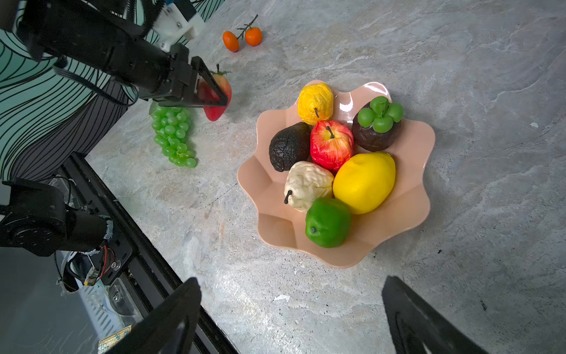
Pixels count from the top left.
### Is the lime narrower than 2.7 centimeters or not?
no

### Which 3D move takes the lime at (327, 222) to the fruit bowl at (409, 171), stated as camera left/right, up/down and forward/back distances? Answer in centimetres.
right by 10.8 centimeters, up by 4.9 centimeters, forward by 4.1 centimeters

